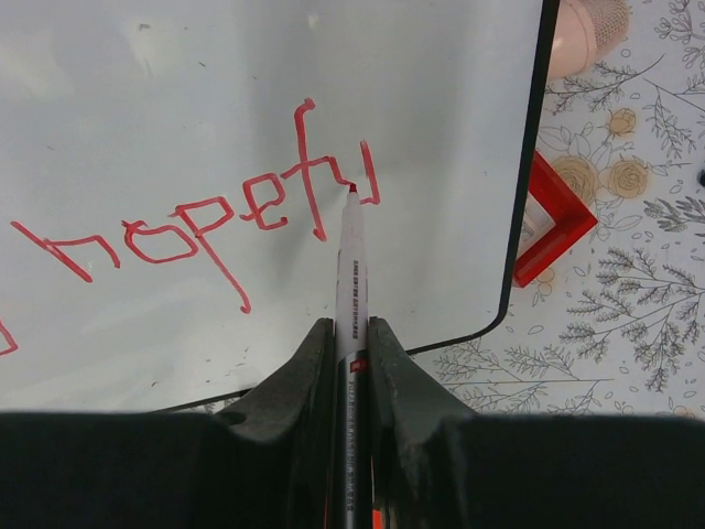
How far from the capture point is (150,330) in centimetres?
24.8

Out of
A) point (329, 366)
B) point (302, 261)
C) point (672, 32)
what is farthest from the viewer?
point (672, 32)

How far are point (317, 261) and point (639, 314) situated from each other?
24.2 centimetres

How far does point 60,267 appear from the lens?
204 millimetres

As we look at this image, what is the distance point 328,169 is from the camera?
19.1 cm

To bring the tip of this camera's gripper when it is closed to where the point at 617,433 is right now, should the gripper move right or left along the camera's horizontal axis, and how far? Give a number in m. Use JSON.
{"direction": "right", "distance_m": 0.018}

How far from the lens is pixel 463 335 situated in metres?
0.313

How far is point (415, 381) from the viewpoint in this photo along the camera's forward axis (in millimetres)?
93

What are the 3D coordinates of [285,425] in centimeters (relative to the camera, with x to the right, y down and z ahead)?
(-1.0, 2.3, 6.8)

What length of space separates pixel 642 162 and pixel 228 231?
0.289 m

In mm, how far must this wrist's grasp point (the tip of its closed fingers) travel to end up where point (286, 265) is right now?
88

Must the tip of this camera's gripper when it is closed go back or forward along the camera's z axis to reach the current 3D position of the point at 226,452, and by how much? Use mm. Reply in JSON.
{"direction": "back", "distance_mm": 110}

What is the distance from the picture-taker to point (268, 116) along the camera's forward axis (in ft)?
0.552

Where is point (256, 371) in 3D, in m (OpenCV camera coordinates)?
(-0.060, 0.067, 0.298)

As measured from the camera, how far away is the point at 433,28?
0.156 m

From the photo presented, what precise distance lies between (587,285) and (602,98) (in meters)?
0.130

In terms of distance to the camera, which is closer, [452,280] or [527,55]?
[527,55]

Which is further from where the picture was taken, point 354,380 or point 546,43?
point 546,43

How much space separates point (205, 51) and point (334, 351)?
0.101 meters

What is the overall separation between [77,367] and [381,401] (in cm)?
23.9

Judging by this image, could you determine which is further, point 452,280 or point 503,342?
point 503,342

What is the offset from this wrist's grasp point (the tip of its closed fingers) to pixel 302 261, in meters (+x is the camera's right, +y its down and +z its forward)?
(-0.024, -0.021, 0.080)

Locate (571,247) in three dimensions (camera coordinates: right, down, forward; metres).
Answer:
(0.153, -0.012, 0.331)

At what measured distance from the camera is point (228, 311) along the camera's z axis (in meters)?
0.248

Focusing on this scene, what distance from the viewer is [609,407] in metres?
0.332

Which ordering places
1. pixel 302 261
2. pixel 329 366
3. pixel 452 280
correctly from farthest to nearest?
1. pixel 452 280
2. pixel 302 261
3. pixel 329 366

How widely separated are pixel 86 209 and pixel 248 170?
0.065m
